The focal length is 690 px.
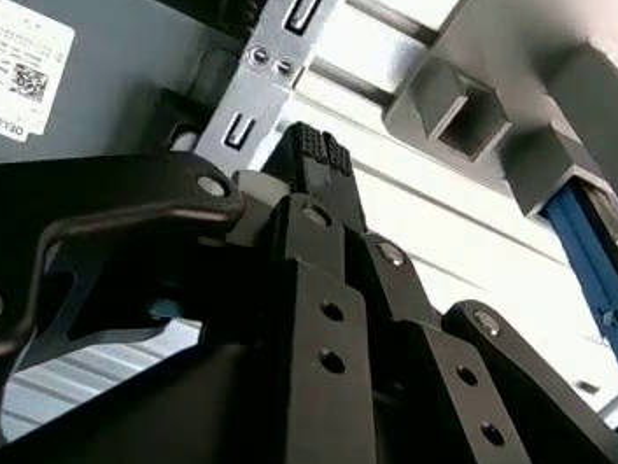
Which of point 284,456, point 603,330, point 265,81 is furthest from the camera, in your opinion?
point 603,330

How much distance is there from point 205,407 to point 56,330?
29 mm

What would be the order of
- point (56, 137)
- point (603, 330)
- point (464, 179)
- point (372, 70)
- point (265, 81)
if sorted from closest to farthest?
point (265, 81), point (56, 137), point (603, 330), point (372, 70), point (464, 179)

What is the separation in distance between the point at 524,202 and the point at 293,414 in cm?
31.7

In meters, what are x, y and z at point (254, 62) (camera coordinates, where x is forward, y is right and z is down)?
(0.180, -0.014, -0.044)

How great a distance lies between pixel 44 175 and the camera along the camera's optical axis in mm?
94

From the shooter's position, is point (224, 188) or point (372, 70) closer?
point (224, 188)

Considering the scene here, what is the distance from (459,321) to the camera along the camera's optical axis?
11.9cm

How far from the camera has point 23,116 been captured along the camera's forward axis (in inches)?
8.05

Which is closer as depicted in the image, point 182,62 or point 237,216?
point 237,216

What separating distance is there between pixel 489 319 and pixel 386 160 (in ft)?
0.908

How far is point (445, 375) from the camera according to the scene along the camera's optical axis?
0.093 m

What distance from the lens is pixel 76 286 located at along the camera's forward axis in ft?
0.313

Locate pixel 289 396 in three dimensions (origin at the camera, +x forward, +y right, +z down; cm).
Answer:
(7.5, -0.2, 1.8)

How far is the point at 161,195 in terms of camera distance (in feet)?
0.341

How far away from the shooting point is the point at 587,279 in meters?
0.312

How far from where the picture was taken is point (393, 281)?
0.119 meters

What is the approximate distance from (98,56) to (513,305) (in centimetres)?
33.9

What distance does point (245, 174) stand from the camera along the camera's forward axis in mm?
138

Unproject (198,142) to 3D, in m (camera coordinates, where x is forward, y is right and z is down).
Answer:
(0.195, -0.031, -0.025)

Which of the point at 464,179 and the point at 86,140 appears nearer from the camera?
the point at 86,140

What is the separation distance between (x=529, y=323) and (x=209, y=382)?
414 mm
